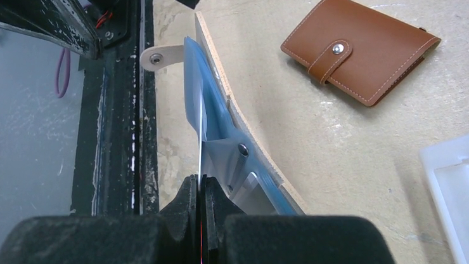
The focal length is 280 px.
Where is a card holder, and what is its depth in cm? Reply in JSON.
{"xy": [358, 49], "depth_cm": 23.5}
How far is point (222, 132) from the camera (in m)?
0.12
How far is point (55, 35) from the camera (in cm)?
14.4
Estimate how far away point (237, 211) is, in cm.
8.9
